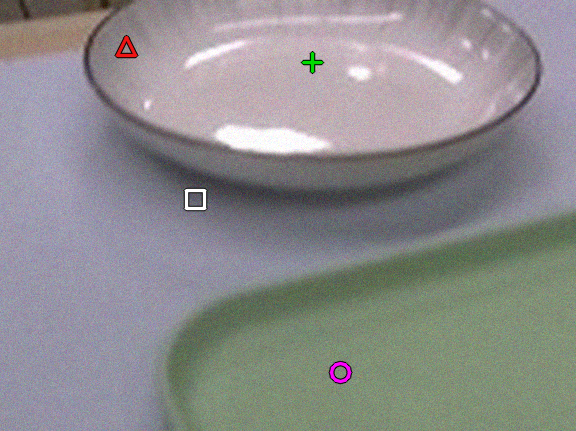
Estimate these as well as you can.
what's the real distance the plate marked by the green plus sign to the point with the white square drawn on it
11.3 cm

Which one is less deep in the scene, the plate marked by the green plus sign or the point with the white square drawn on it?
the point with the white square drawn on it

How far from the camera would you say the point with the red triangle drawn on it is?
38.0 cm

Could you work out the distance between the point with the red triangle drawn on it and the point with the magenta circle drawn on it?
19.5 cm

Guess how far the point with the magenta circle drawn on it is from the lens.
24.8 cm

